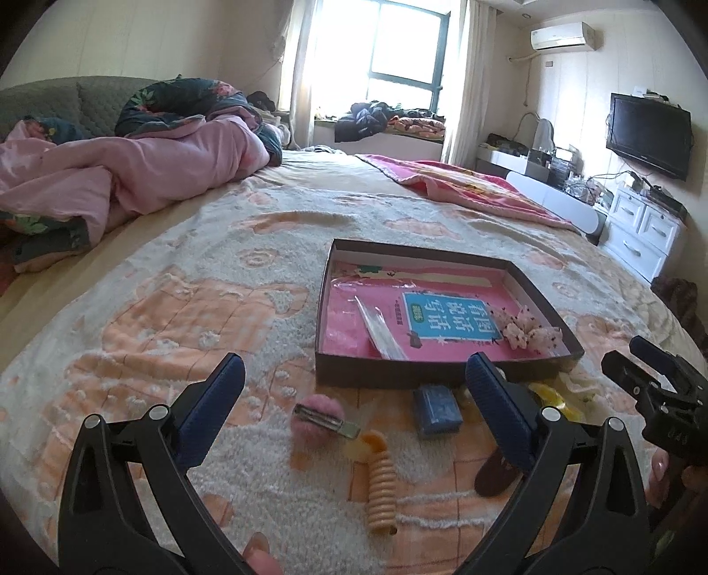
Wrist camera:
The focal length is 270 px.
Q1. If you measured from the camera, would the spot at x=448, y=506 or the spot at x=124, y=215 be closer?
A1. The spot at x=448, y=506

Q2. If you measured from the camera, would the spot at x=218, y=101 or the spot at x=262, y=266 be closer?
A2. The spot at x=262, y=266

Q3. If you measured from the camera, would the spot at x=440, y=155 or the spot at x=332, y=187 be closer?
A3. The spot at x=332, y=187

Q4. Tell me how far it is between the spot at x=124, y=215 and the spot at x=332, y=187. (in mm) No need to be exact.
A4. About 604 mm

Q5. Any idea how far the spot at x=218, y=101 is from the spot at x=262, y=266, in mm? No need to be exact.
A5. About 1059 mm

